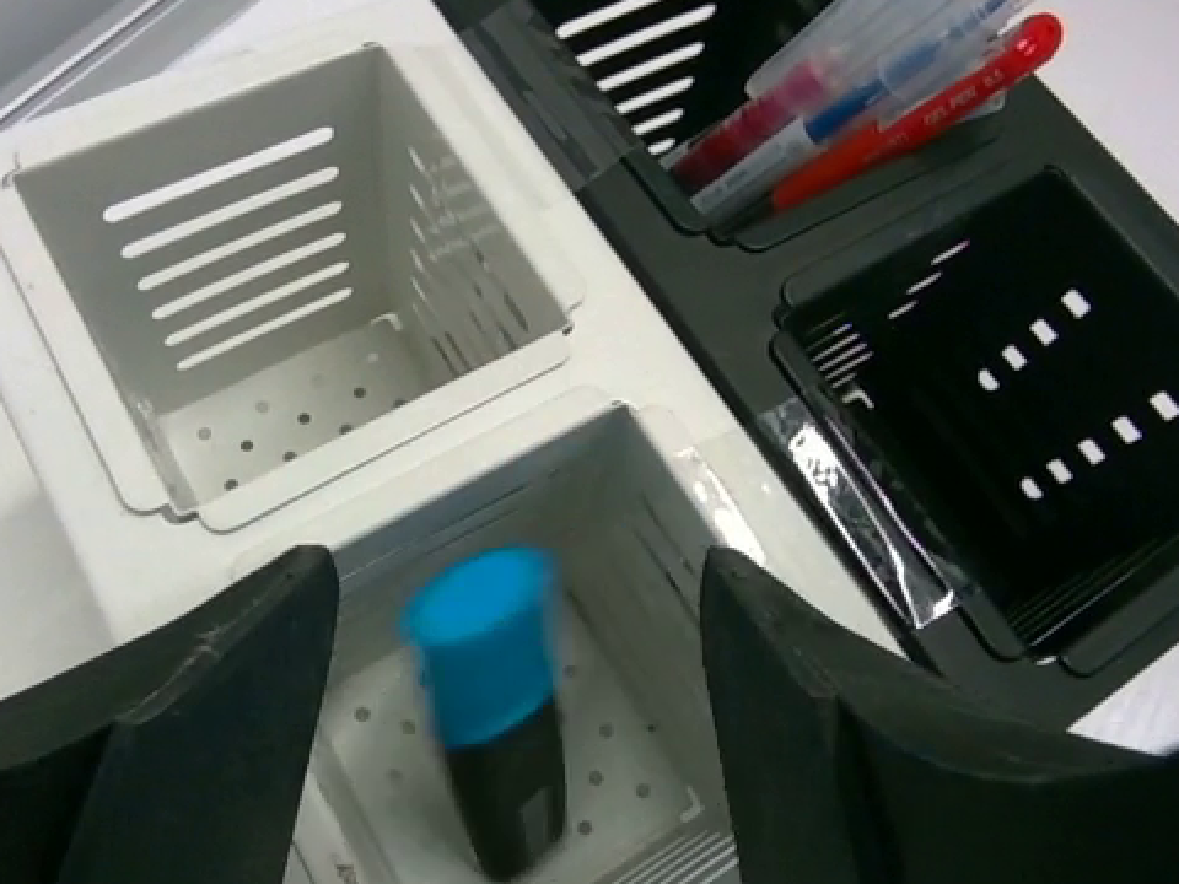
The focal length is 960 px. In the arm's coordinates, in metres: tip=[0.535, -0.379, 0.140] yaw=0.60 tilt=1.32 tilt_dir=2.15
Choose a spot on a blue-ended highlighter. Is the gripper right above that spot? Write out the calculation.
Blue-ended highlighter: at (480, 622)
Spot straight below the gripper: (510, 580)
Gap right in the picture ≈ -0.005 m
Gap up in the picture ≈ -0.007 m
Picture right, in the arm's axes = (cos(yaw), sin(yaw)) = (cos(0.60), sin(0.60)) = (0.825, 0.565)
Picture up, in the arm's axes = (-sin(yaw), cos(yaw)) = (-0.565, 0.825)
Move = gap right × picture right + gap up × picture up = -0.005 × (0.825, 0.565) + (-0.007) × (-0.565, 0.825) = (0.000, -0.009) m
New position = tip + move = (0.535, -0.379) + (0.000, -0.009) = (0.535, -0.388) m
Length of the move = √(0.000² + (-0.009)²) = 0.009 m
Lined up (within 0.02 m)? 0.009 < 0.02, so yes
